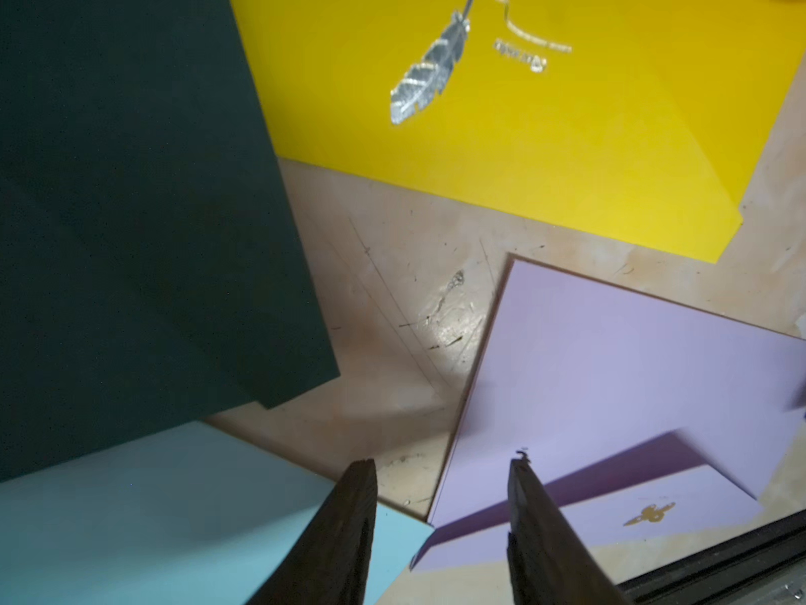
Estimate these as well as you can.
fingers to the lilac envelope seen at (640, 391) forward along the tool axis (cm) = 4.2
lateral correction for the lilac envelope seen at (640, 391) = right
